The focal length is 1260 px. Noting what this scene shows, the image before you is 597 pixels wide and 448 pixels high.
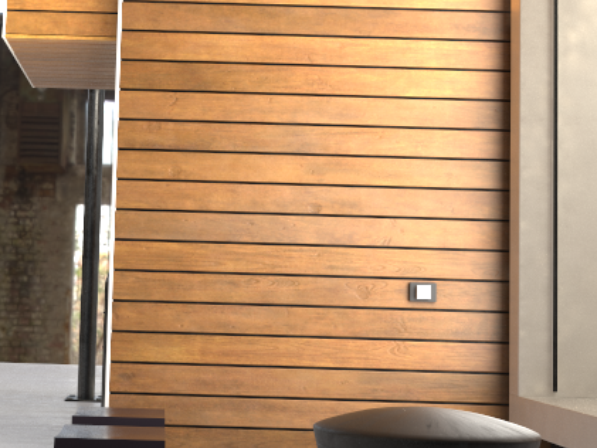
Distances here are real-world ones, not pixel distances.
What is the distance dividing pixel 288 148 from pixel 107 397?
1.36 m

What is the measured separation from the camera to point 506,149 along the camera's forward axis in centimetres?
569

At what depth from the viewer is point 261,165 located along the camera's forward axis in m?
5.57

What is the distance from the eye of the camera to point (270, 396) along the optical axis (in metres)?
5.51

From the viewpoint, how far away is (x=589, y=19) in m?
5.59

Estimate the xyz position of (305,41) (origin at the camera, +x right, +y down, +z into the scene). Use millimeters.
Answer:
(29, -815, 5632)

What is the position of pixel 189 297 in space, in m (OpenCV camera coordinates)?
(-0.48, 0.32, 5.50)

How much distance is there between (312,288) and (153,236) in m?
0.73

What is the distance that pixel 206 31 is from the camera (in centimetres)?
560

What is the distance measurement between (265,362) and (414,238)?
852 mm

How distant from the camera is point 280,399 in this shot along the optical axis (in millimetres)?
5533

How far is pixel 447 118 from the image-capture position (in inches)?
223

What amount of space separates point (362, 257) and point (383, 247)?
11 centimetres

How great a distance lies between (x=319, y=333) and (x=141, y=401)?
0.84 meters

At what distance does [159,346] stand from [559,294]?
1.72 m

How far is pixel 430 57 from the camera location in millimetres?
5688

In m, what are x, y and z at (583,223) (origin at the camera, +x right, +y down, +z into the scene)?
(1.21, -0.01, 5.53)

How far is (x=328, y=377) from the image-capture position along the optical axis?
5.55 m
